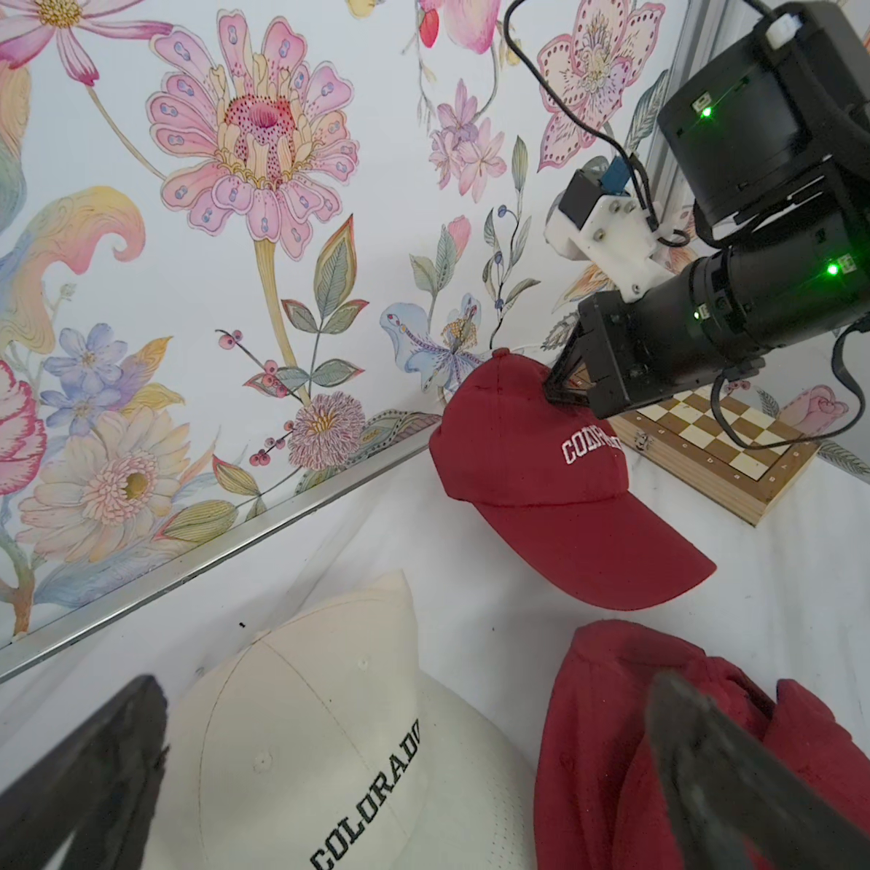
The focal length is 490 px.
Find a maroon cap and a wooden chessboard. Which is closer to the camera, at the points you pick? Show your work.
Maroon cap: pixel (529, 460), depth ≈ 35.7 cm
Wooden chessboard: pixel (675, 435), depth ≈ 49.7 cm
Depths: 35.7 < 49.7
Answer: maroon cap
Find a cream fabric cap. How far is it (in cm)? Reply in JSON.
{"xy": [335, 766], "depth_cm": 23.9}
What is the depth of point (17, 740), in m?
0.33
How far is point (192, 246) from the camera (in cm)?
35.2
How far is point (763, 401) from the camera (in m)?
0.62
